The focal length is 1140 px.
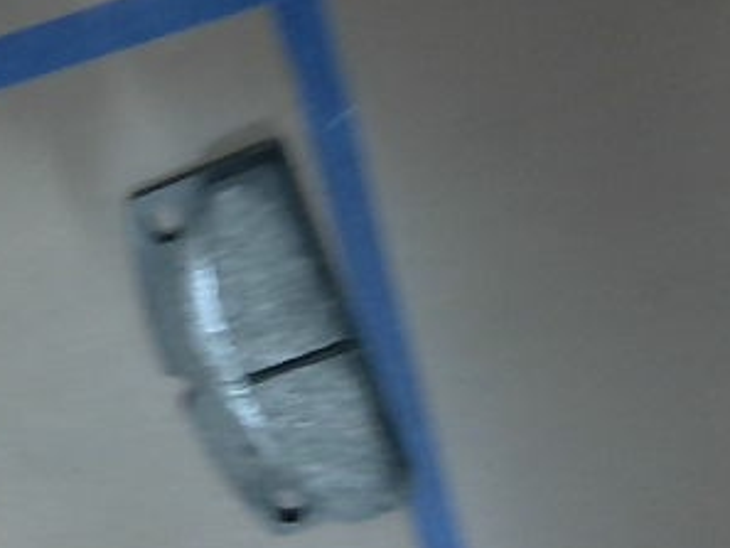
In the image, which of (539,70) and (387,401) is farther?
(387,401)

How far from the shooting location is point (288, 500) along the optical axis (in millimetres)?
261

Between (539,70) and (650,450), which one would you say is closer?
(539,70)

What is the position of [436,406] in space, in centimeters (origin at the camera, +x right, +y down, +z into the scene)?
(1.5, 2.9, 26.1)

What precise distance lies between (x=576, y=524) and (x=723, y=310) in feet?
0.199

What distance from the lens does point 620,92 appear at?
0.771ft

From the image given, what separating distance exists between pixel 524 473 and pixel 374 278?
6.1 cm

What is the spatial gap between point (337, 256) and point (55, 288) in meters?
0.060

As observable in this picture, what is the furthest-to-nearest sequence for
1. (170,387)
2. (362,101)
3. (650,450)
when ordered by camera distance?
(650,450), (170,387), (362,101)

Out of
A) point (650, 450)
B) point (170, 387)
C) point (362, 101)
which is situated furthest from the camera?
point (650, 450)

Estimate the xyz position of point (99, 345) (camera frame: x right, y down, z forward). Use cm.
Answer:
(-5.7, 1.6, 24.4)

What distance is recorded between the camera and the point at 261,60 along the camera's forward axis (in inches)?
8.74

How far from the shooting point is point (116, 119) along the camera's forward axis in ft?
0.732

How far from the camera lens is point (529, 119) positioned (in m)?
0.235

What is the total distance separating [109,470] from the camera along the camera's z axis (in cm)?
25.7

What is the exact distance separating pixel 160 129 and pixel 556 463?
0.119 metres

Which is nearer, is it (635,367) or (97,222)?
(97,222)

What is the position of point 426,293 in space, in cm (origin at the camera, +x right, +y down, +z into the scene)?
(1.3, 0.4, 24.9)

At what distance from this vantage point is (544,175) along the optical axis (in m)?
0.240

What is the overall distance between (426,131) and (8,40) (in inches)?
3.36

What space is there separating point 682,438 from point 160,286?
0.404 feet

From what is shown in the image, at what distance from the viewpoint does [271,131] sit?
22.9 centimetres

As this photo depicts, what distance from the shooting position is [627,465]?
0.897ft
